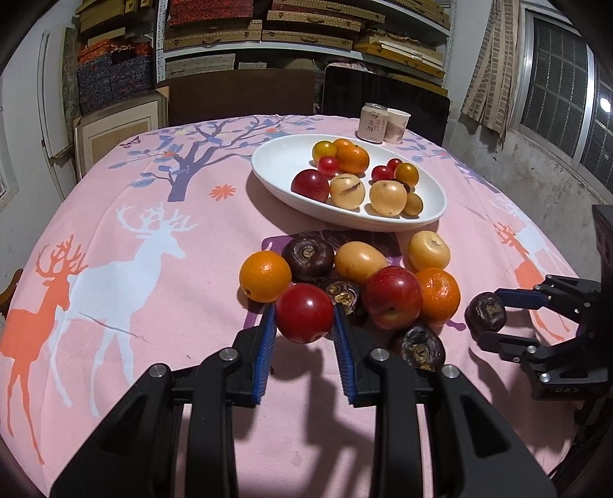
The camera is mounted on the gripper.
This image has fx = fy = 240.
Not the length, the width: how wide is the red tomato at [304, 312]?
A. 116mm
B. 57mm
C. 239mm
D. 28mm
D
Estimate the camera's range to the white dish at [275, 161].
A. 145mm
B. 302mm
B
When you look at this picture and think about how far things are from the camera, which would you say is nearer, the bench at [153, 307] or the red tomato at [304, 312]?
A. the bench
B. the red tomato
B
